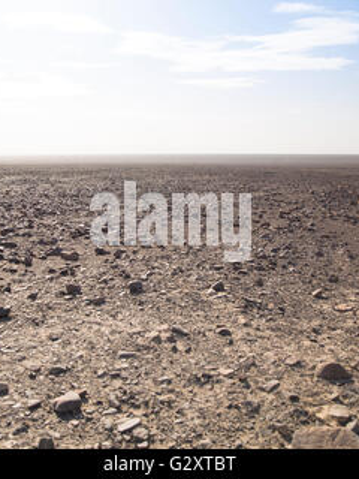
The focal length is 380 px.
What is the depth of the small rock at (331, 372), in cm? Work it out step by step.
Edge pixels: (317, 368), (351, 377)
Real size ≈ 35.7 cm
Apparent size = √((351 - 317)² + (377 - 368)²) = 35 px
Depth = focal length × real size / apparent size = 380 × 35.7 / 35 = 387.6 cm
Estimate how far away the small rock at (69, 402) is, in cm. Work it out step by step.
Edge pixels: (53, 402), (81, 402)
Real size ≈ 24.9 cm
Apparent size = 81 - 53 = 28 px
Depth = focal length × real size / apparent size = 380 × 24.9 / 28 = 337.9 cm
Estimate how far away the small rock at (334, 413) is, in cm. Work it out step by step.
Edge pixels: (319, 409), (352, 418)
Real size ≈ 29.6 cm
Apparent size = √((352 - 319)² + (418 - 409)²) = 34 px
Depth = focal length × real size / apparent size = 380 × 29.6 / 34 = 330.8 cm
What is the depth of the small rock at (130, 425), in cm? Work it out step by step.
Edge pixels: (117, 431), (140, 419)
Real size ≈ 21.7 cm
Apparent size = √((140 - 117)² + (431 - 419)²) = 26 px
Depth = focal length × real size / apparent size = 380 × 21.7 / 26 = 317.2 cm
